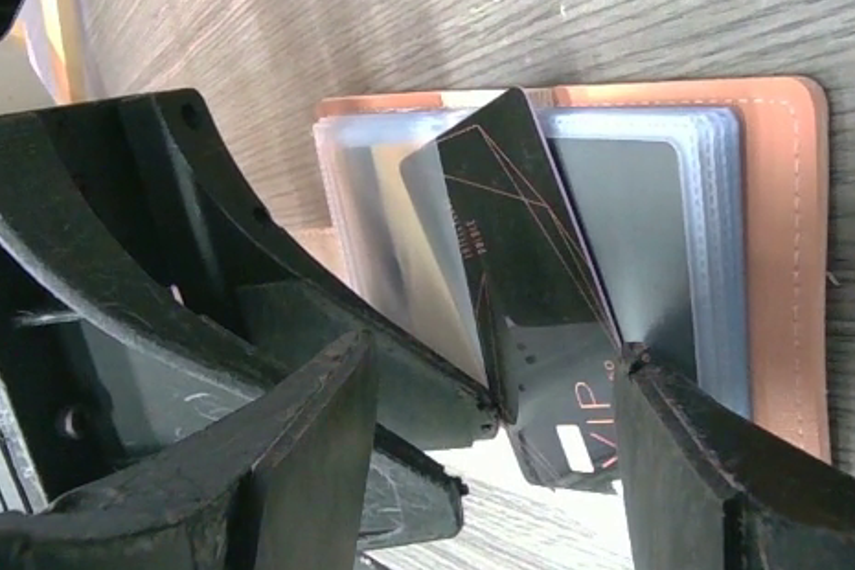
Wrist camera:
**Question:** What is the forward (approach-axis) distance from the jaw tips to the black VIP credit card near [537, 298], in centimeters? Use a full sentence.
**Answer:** Along the gripper's pointing direction, the black VIP credit card near [537, 298] lies ahead of the fingertips by 1.9 cm.

